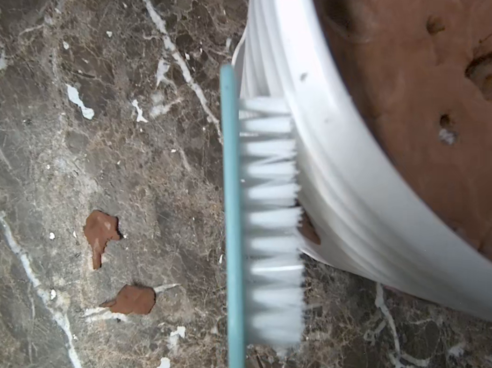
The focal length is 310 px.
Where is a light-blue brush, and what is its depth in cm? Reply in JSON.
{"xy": [264, 228], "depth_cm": 8.0}
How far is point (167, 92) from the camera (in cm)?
24.6
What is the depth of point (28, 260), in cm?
23.2
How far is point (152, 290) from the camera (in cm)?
23.4
